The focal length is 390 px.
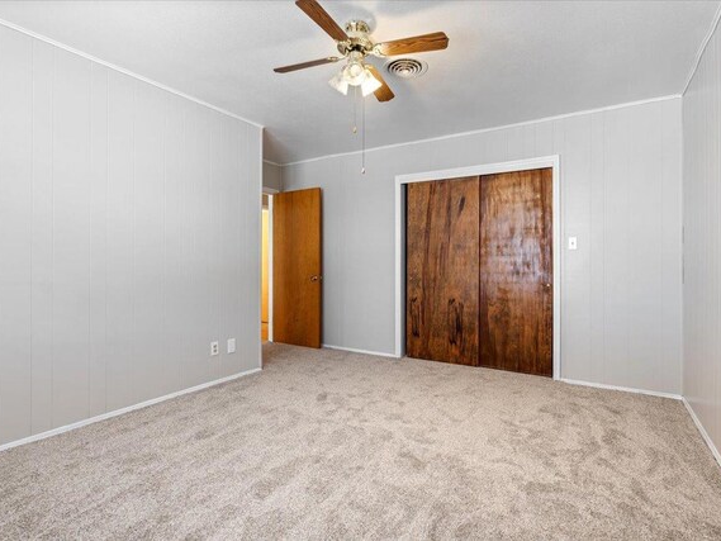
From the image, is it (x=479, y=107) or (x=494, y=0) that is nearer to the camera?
(x=494, y=0)

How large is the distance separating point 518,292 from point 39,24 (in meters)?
4.04

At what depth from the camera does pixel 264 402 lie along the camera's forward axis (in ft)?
9.91

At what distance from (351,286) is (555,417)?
105 inches

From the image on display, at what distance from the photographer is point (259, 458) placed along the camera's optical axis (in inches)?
85.0

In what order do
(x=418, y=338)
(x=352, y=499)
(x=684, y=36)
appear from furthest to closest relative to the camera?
1. (x=418, y=338)
2. (x=684, y=36)
3. (x=352, y=499)

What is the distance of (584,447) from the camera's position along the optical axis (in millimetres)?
2231

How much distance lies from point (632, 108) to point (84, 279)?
172 inches

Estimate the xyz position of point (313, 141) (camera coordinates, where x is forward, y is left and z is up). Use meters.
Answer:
(4.31, 0.51, 1.41)

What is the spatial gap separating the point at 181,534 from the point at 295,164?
173 inches

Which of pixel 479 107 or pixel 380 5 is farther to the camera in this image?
pixel 479 107

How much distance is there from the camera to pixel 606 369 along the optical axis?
336 cm

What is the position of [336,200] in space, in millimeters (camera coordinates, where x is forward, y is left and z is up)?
(4886, 297, 866)

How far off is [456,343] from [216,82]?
3257mm

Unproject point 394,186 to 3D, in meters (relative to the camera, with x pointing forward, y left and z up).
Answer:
(4.46, -0.39, 0.95)

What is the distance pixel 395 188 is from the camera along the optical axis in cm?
445

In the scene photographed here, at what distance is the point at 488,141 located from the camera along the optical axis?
12.9 feet

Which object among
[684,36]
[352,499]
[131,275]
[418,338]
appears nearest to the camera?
[352,499]

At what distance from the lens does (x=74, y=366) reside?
8.47 feet

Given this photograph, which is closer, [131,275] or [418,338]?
[131,275]

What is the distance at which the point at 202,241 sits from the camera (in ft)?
11.1

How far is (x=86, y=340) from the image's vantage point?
8.66ft

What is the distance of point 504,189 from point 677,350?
1.97 m
